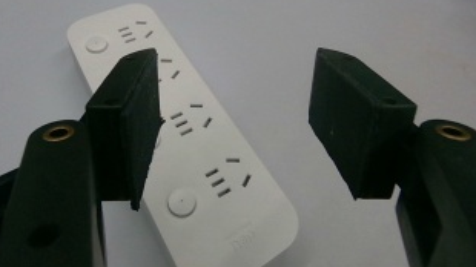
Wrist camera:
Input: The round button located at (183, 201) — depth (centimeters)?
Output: ~17.5 centimeters
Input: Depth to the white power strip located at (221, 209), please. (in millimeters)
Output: ~174 millimeters
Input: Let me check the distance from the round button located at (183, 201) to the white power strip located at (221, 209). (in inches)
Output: ~0.8 inches
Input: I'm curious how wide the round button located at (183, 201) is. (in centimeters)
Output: ~1.4 centimeters
